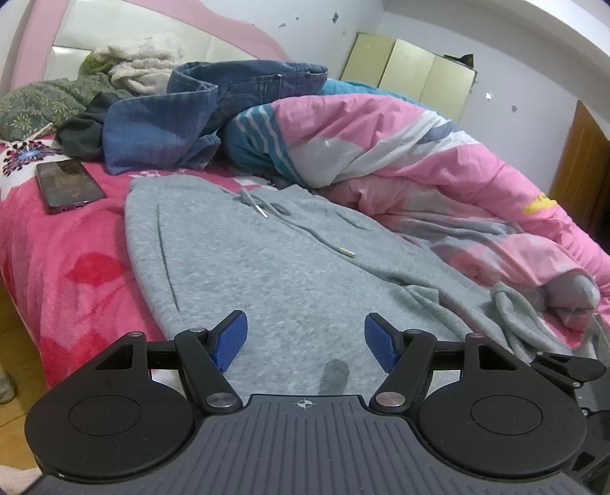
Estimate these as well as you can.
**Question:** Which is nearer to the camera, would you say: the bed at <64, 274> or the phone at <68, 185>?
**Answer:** bed

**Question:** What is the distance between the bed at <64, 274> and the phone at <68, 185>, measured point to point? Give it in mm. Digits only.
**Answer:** 166

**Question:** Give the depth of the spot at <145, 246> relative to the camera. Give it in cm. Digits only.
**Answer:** 17.3

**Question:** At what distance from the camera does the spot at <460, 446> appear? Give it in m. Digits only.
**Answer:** 0.041

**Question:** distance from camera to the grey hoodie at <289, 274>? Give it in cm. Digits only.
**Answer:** 22.7

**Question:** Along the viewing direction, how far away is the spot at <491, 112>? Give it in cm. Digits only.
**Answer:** 191.7

